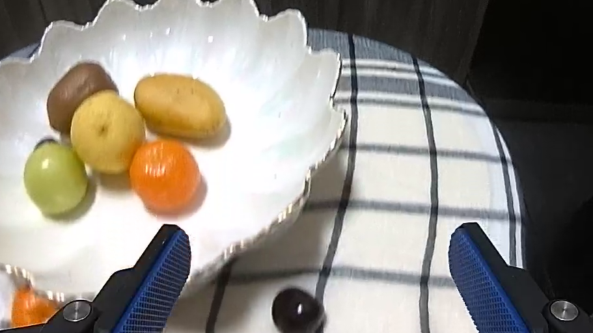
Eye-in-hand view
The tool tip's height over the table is 112 mm.
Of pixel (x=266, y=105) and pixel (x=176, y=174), pixel (x=176, y=174) is higher.
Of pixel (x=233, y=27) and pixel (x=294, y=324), pixel (x=294, y=324) is lower.
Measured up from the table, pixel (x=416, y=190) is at 0 mm.
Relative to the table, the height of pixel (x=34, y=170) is 48 mm.
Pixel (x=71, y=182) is 35 mm above the table.
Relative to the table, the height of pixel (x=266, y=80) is 28 mm.
